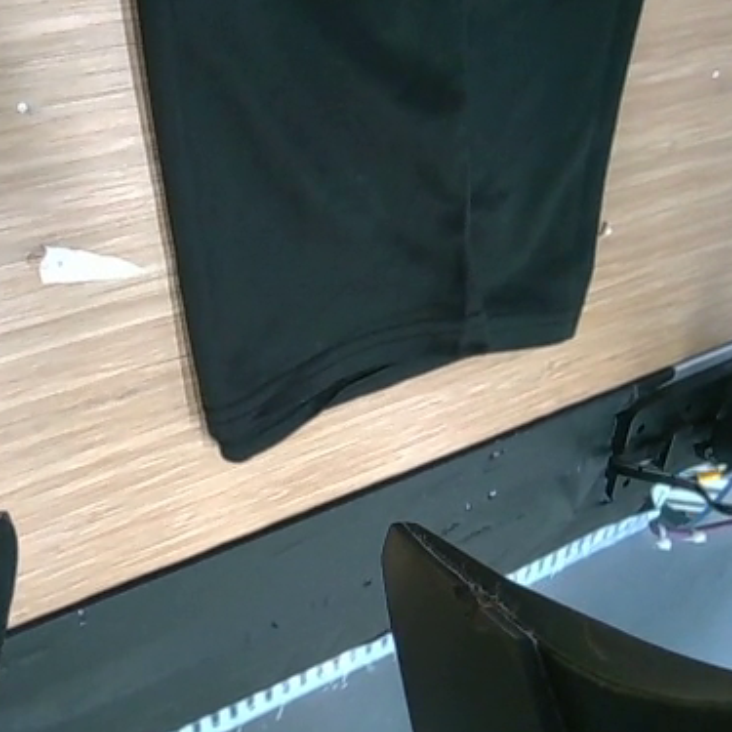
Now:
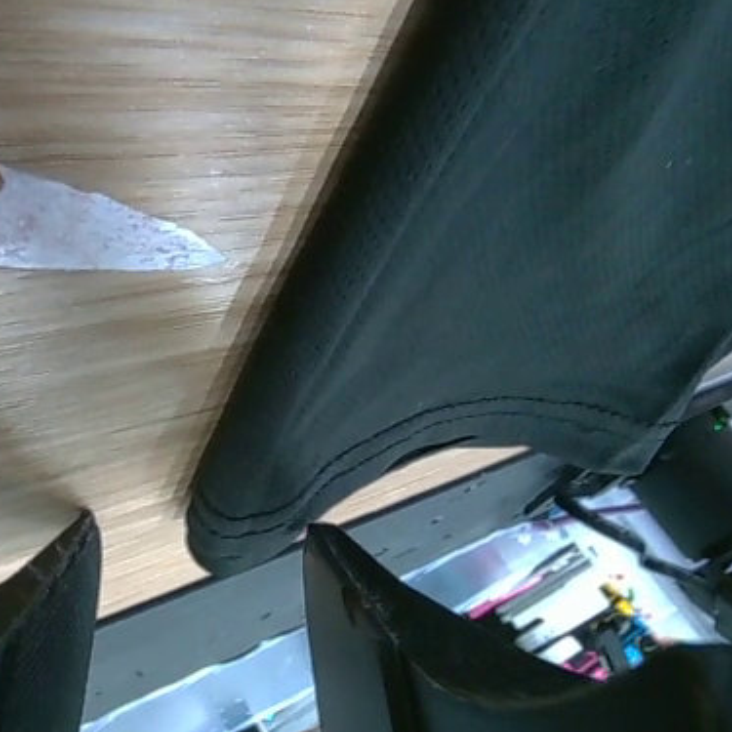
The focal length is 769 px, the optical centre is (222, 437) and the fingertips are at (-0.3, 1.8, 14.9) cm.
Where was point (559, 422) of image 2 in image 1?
[416, 337]
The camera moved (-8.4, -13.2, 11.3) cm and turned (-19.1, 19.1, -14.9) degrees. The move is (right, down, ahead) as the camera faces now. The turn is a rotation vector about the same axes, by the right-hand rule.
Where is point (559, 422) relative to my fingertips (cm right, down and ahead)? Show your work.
Same point in image 1: (416, 337)
Lens distortion: small
Without the rotation = (416, 337) rotated by (19.1, -19.1, 14.9) degrees = (217, 88)
Shift in x = 217 − 559 = -342 px
Pixels from centre = 217 − 222 = -5 px
Depth = (focal length × move right − pixels from centre × move ahead) / shift = (769 × (-8.4) − (-5) × 11.3) / (-342) = (-6459.6 − (-56.5)) / (-342) = -6403.1 / (-342) = 18.7 cm
Right of the camera = (x − centre x) × depth / focal length = (559 − 222) × 18.7 / 769 = 8.2 cm
Down from the camera = (y − centre y) × depth / focal length = (422 − 437) × 18.7 / 769 = -0.4 cm
From the fingertips = (right, down, depth) − fingertips = (8.2, -0.4, 18.7) − (-0.3, 1.8, 14.9) = (8.5, -2.2, 3.8) cm
Between the fingers? no
